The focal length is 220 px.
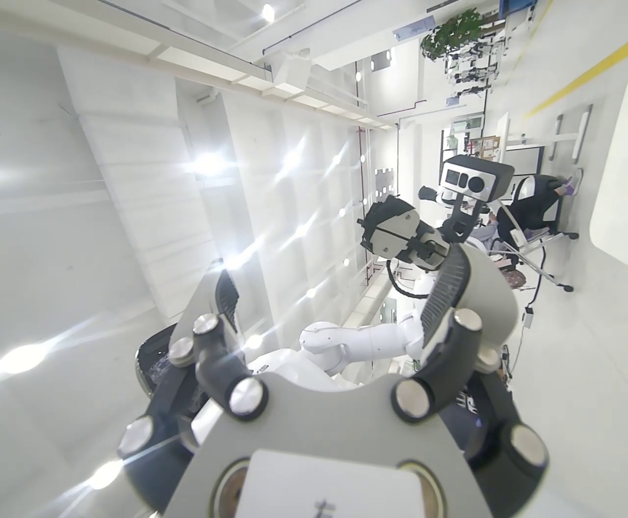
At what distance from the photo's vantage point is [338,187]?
691.0 centimetres

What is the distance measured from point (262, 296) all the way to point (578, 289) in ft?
16.262

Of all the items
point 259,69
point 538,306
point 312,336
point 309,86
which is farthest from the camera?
point 309,86

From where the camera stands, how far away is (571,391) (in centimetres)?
176.2

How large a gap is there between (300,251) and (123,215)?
3466mm

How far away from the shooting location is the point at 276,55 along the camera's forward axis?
4.504m

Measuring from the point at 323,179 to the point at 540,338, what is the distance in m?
5.570

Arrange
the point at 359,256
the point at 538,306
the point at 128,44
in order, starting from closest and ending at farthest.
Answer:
the point at 538,306, the point at 128,44, the point at 359,256

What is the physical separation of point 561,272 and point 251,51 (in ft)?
21.028

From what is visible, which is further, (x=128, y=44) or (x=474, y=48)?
(x=474, y=48)

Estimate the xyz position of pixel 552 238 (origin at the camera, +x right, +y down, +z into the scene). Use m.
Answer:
(2.120, -0.034, 2.110)

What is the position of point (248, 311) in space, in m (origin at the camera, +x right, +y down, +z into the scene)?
(-1.960, 1.615, 5.054)

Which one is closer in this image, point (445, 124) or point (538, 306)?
point (538, 306)

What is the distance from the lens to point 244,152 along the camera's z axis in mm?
4586

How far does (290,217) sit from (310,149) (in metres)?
2.066

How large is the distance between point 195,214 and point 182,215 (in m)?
0.209

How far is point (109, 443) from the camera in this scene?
3261 millimetres

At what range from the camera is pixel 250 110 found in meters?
4.674

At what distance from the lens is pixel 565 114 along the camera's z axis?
7.341 ft

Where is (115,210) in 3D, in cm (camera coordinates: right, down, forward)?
(-351.6, -51.6, 352.9)

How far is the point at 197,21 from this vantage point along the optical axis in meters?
3.752

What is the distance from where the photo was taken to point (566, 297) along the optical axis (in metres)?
1.984

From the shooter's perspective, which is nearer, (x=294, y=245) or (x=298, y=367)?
(x=298, y=367)
